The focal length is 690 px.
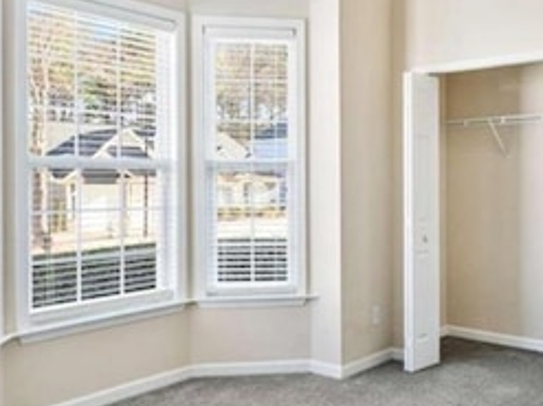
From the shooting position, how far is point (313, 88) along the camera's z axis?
177 inches

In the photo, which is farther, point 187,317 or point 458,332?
point 458,332

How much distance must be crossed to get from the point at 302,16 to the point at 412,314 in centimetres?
208

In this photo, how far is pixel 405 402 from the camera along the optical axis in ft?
12.8

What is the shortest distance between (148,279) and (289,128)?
50.7 inches

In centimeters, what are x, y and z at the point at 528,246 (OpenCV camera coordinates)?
(190, 32, 488)

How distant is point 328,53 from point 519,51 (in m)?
1.20

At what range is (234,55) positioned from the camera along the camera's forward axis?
14.9ft

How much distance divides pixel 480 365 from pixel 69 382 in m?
2.54

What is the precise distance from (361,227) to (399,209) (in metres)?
0.38

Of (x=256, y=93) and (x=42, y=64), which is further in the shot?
(x=256, y=93)

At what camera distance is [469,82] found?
508 cm

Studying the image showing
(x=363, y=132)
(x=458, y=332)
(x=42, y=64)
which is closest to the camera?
(x=42, y=64)

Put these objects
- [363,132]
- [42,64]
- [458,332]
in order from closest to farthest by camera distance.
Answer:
[42,64] → [363,132] → [458,332]

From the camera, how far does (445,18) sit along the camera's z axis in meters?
4.44

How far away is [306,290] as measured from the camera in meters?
4.55

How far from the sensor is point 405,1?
4.66m

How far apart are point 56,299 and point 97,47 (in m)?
1.41

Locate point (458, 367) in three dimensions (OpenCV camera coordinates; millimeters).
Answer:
(1264, 1103, 4536)

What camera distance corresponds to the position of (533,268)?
4876 mm

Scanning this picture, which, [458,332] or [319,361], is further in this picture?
[458,332]

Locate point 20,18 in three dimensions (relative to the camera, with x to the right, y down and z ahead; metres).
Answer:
(-1.23, -0.94, 3.72)

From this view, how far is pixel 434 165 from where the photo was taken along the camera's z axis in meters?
4.63
